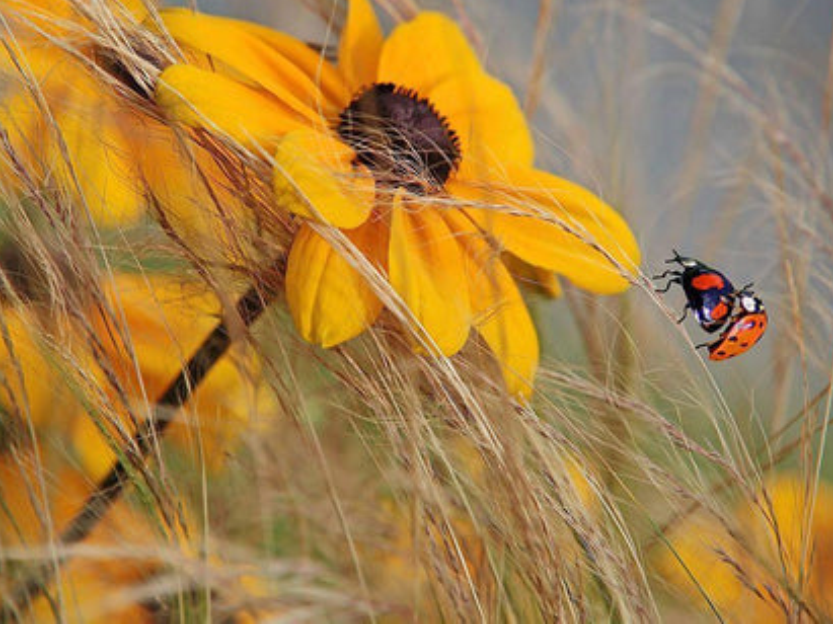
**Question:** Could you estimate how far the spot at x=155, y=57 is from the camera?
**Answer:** 17.5 cm.

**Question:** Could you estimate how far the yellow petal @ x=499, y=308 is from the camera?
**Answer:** 17.5 cm.

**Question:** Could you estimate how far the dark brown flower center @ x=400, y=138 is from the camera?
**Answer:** 18.4 cm.

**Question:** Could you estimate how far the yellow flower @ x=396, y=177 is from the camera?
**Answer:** 17.5 cm.

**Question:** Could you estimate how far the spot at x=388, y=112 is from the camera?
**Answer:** 18.9 cm.

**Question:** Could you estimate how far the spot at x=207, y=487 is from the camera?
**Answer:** 19.5 cm.

